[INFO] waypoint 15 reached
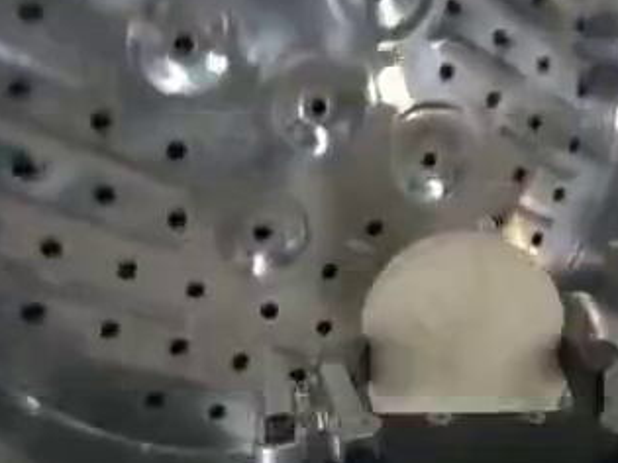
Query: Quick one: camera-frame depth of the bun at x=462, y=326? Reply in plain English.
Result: The photo places the bun at x=462, y=326 at a depth of 20.1 centimetres.
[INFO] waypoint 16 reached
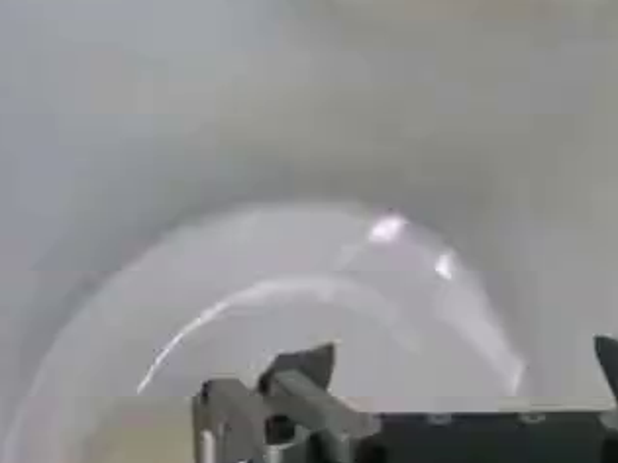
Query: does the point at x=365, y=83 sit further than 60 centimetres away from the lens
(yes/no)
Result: No.
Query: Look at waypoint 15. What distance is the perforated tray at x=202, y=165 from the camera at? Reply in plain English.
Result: The perforated tray at x=202, y=165 has a depth from the camera of 24.2 centimetres.
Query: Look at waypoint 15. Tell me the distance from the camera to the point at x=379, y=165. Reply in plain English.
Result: The estimated depth of the point at x=379, y=165 from the camera is 25.7 centimetres.
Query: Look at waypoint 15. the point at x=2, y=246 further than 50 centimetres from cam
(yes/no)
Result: No.
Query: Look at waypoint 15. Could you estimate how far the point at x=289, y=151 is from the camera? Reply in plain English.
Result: The range from the camera to the point at x=289, y=151 is 24.7 centimetres.
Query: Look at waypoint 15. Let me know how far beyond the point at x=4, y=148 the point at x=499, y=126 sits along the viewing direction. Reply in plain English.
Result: The depth gap between the point at x=4, y=148 and the farther point at x=499, y=126 is 3.7 centimetres.
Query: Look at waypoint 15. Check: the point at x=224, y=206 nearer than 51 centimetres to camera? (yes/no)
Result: Yes.
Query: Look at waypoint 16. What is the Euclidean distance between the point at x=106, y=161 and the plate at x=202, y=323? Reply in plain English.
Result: Measured in 3D, the distance from the point at x=106, y=161 to the plate at x=202, y=323 is 11.1 centimetres.
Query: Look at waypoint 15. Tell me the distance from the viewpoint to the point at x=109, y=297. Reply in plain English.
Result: Seen from the camera, the point at x=109, y=297 lies at a depth of 24.8 centimetres.
